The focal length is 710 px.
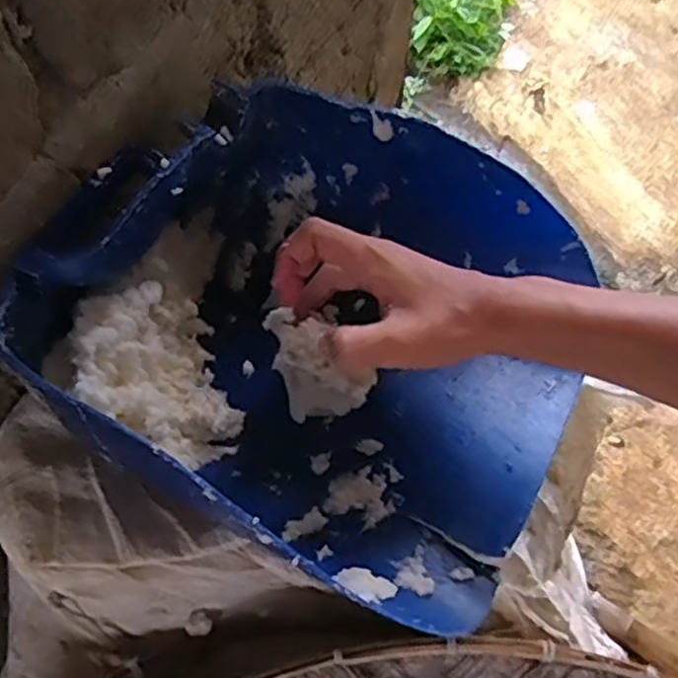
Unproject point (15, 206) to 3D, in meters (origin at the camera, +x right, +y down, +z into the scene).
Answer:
(-0.193, -0.079, 0.419)

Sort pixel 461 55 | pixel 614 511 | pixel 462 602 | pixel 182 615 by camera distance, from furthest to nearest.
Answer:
pixel 461 55 → pixel 614 511 → pixel 182 615 → pixel 462 602

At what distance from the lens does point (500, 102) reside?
4.921 ft

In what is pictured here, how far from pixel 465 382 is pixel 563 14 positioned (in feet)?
4.292

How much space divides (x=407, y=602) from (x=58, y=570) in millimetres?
216

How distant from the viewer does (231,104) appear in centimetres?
51.2

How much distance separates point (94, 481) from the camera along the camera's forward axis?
0.469 metres

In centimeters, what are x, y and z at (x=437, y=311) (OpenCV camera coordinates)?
(5.7, -1.6, 41.0)

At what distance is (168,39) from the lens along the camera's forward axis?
1.541 ft

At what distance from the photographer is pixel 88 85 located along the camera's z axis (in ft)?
1.403

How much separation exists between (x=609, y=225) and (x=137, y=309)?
116.5 centimetres

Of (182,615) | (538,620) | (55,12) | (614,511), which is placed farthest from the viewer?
(614,511)

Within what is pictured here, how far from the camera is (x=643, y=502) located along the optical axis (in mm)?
1108

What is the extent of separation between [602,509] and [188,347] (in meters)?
0.806

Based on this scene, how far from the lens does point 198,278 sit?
0.573 m

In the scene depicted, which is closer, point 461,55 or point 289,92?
point 289,92

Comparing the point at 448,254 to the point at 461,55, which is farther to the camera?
the point at 461,55

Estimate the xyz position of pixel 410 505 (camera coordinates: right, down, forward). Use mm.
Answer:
(47, 111, 472)

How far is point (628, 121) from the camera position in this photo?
56.01 inches

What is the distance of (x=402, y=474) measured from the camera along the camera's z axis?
1.594ft

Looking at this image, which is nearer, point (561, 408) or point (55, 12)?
point (55, 12)

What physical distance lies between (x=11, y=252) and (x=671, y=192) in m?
1.277
